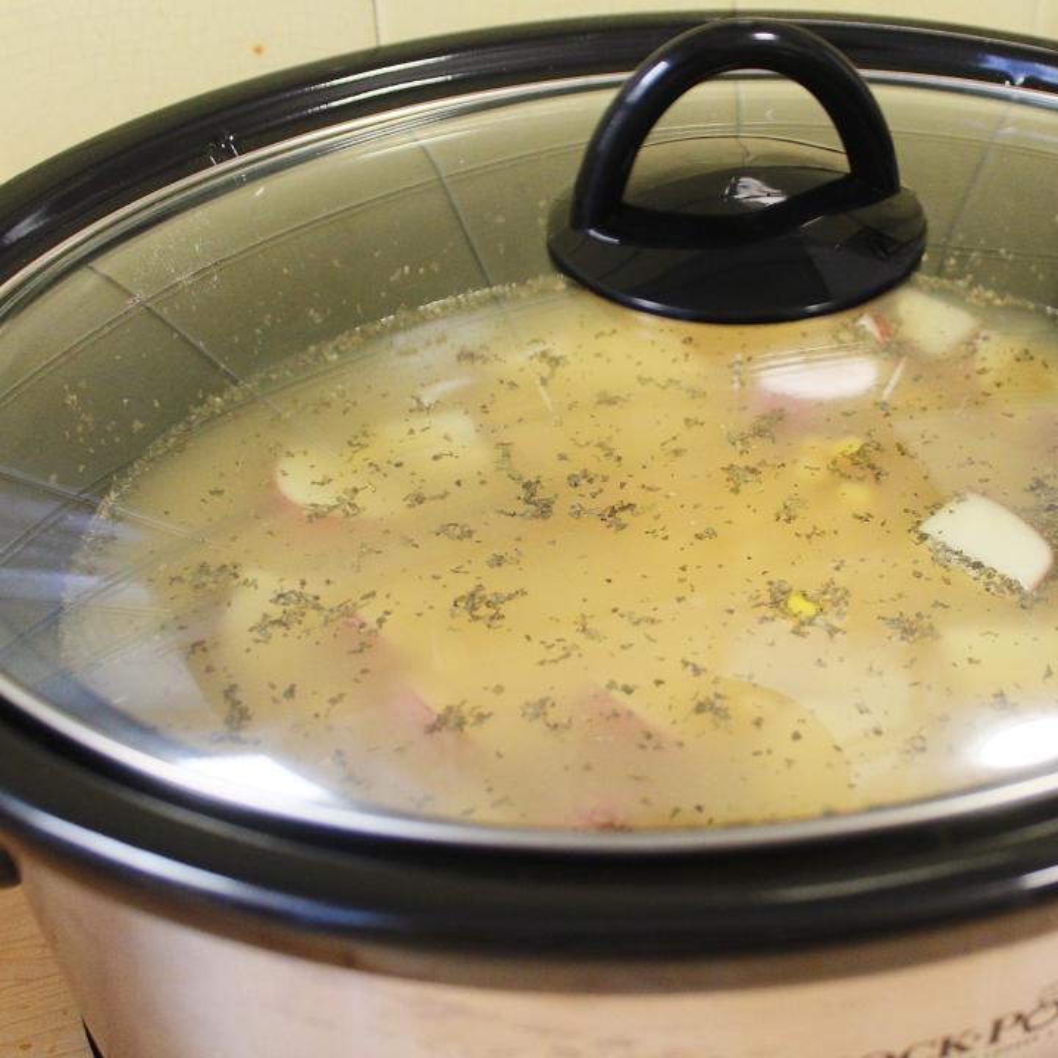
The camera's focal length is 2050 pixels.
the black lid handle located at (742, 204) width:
74 mm
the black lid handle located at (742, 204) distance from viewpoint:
431 mm
